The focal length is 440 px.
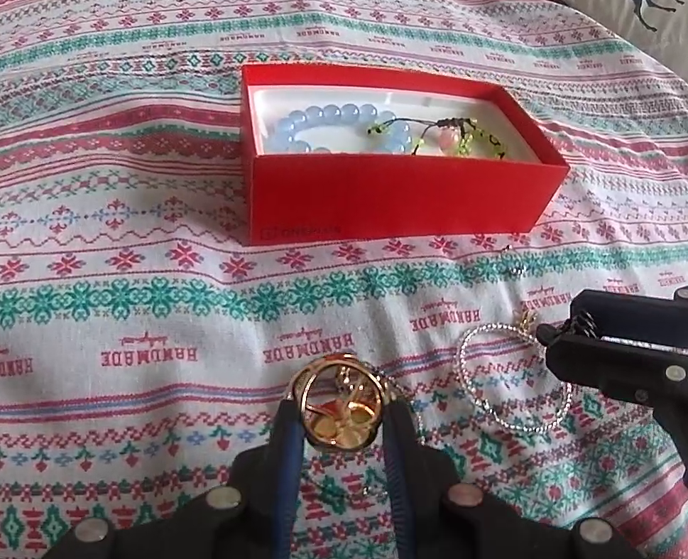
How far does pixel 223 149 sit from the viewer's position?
0.853 feet

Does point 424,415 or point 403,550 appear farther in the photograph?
point 424,415

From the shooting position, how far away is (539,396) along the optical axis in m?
0.194

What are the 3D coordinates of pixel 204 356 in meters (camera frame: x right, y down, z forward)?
(-0.057, 0.031, 0.168)

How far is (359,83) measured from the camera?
0.251 m

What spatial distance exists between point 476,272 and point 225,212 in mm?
137

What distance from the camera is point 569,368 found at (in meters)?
0.135

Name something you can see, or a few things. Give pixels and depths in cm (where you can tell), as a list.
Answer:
- sparkly bangle [512,381]
- patterned bedspread [90,299]: 15.9 cm
- open red box [395,192]: 21.1 cm
- blue bead bracelet [318,117]
- gold ring pendant [342,409]

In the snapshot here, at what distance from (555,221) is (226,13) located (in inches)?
13.69

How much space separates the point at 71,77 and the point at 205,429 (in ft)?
0.882

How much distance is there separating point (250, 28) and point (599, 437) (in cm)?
41.5

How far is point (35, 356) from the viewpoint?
0.141m

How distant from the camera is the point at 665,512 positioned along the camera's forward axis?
0.140 m

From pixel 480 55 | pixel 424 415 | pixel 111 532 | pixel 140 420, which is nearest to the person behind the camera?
pixel 111 532

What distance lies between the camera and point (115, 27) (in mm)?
320

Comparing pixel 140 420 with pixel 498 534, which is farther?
pixel 140 420

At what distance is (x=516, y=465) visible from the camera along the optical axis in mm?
158

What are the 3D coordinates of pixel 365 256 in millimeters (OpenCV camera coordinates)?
(11, -12, 221)
